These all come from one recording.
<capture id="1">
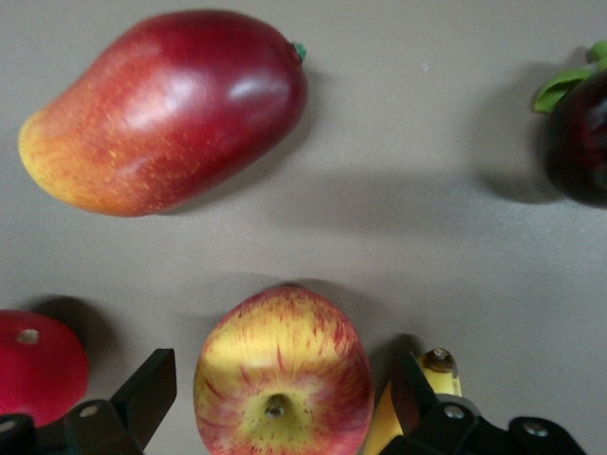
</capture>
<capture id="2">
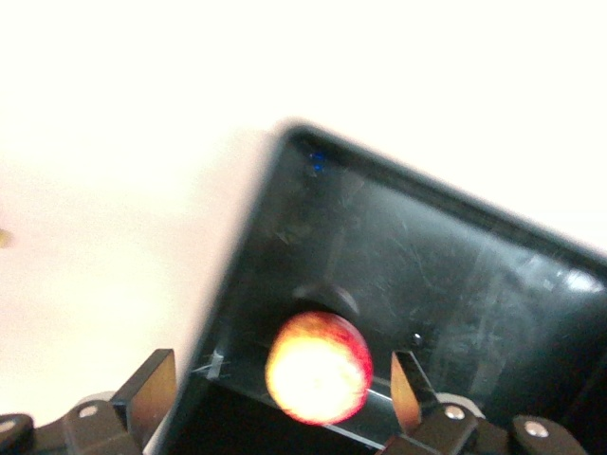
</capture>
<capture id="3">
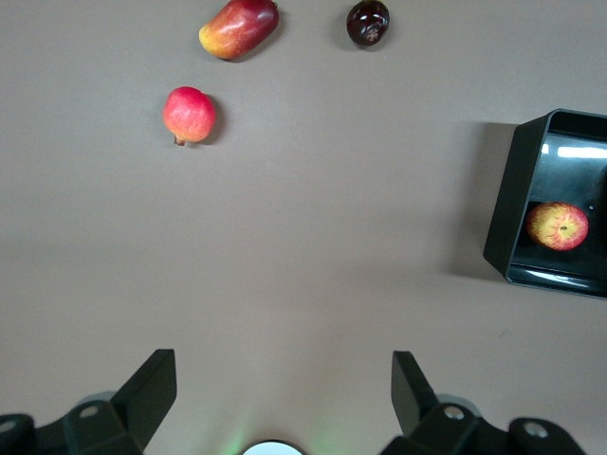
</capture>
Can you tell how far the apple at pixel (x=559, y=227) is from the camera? 53.2 cm
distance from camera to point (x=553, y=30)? 54.5 cm
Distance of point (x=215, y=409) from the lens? 70.4 cm
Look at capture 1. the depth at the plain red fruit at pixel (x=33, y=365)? 15.2 cm
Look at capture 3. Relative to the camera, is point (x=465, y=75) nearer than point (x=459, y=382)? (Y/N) Y
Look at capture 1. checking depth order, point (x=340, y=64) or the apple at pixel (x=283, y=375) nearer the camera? the apple at pixel (x=283, y=375)
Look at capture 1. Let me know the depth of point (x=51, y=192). 14.9 cm
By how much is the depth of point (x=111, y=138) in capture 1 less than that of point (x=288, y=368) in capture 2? 11.4 cm
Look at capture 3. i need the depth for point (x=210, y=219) 63.1 cm
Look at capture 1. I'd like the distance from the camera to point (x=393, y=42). 17.3 cm
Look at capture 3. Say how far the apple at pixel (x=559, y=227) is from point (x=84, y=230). 77.2 cm
